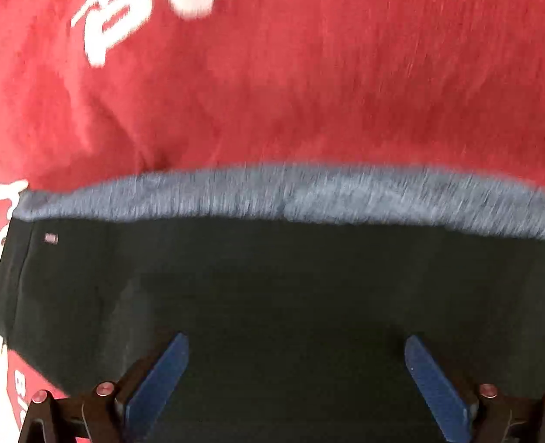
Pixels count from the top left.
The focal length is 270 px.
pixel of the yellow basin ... yellow basin not visible
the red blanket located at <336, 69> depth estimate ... 0.12 metres
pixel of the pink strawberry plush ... no pink strawberry plush visible
